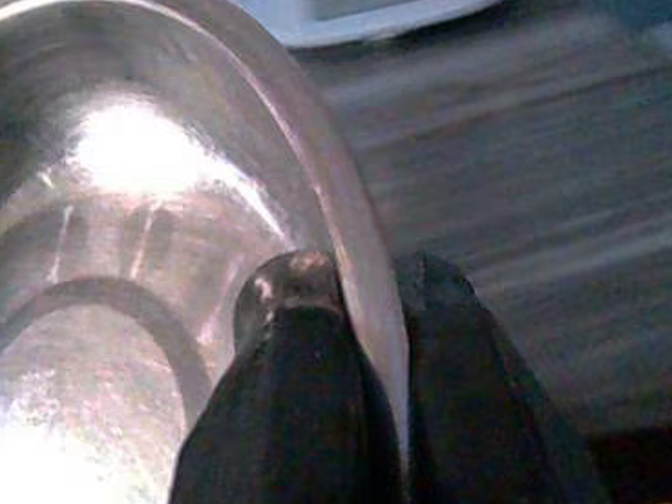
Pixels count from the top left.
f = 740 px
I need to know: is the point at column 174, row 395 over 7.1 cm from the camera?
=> yes
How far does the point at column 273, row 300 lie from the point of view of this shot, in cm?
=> approx. 8 cm
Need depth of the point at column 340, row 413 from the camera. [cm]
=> approx. 6 cm
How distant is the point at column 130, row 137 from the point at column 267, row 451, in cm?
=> approx. 9 cm
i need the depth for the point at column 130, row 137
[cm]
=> approx. 14 cm
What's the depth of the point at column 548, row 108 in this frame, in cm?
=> approx. 39 cm
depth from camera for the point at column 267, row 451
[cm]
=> approx. 6 cm
